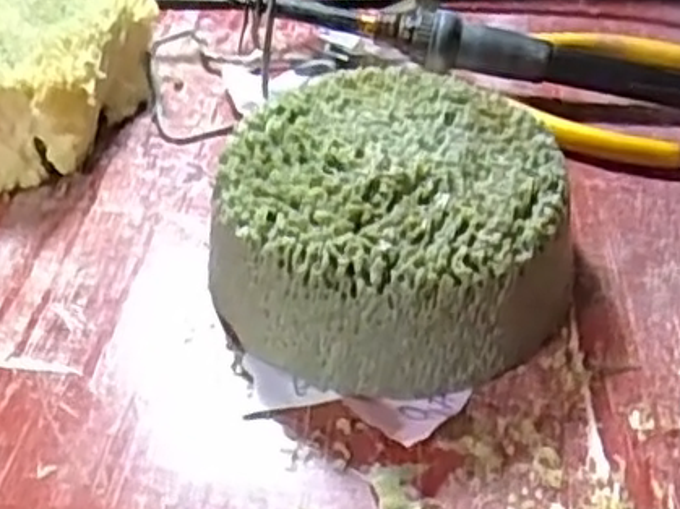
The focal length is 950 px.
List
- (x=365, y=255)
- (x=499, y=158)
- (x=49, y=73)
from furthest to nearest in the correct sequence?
(x=49, y=73) > (x=499, y=158) > (x=365, y=255)

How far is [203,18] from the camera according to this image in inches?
16.74

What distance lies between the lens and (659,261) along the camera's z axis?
303 mm

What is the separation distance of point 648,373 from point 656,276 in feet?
0.136

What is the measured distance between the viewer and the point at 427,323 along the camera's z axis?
0.251 meters

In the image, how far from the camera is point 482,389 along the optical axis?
26.8 cm

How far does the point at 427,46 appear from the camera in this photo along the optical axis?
0.359 metres

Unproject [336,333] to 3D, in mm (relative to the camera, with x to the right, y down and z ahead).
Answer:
(-1, 21, 256)

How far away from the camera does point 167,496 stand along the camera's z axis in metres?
0.248

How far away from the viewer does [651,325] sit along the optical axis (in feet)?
0.933

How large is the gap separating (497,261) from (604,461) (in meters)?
0.060

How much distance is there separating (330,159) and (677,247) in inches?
4.76

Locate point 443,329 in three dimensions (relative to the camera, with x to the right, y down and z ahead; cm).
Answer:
(2.8, 2.0, 25.3)

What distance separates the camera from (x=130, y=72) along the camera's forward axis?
0.359 meters

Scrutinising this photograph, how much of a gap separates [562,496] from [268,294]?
9.4cm

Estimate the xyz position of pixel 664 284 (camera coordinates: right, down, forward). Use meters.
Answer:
(0.102, 0.009, 0.296)

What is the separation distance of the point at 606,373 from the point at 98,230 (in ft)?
0.561

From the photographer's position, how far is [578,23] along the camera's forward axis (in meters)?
0.422

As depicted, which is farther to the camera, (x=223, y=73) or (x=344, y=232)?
(x=223, y=73)

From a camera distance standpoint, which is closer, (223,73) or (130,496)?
(130,496)

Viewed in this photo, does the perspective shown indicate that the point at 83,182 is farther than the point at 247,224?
Yes

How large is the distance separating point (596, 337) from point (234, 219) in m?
0.112

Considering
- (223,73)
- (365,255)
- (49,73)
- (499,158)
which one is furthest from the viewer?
(223,73)
